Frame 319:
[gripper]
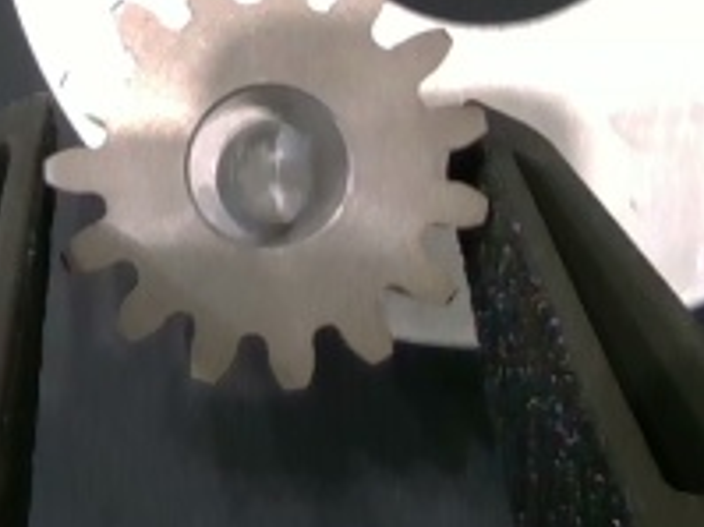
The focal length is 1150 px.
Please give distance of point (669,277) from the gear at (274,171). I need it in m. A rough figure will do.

0.08

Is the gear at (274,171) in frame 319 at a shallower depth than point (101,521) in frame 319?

yes

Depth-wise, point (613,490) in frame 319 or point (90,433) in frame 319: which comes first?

point (613,490) in frame 319

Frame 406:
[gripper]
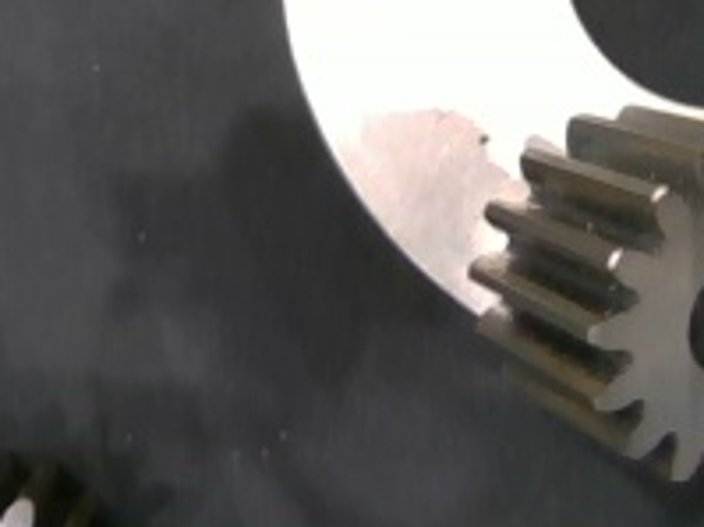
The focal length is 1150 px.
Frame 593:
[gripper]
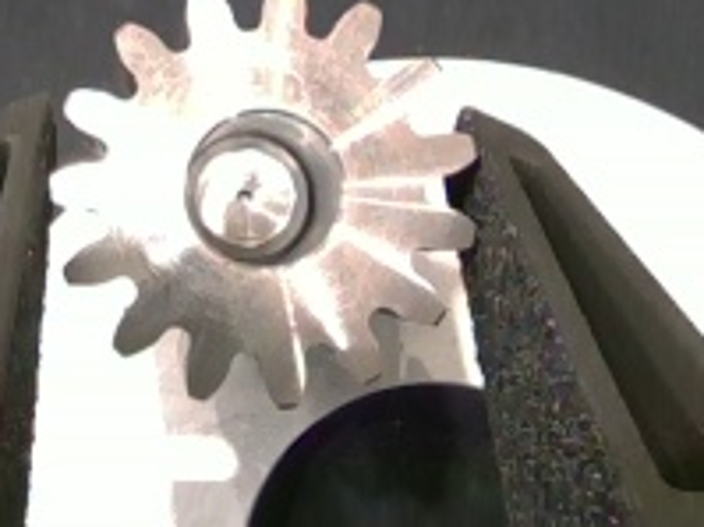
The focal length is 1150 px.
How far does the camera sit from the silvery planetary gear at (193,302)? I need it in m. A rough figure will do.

0.10

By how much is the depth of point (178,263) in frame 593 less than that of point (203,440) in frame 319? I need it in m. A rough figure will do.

0.07

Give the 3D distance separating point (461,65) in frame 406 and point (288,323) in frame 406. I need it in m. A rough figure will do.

0.05

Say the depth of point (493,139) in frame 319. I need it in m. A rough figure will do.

0.12

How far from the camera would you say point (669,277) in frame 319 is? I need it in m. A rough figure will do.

0.17

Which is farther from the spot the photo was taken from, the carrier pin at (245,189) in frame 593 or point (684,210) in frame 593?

point (684,210) in frame 593

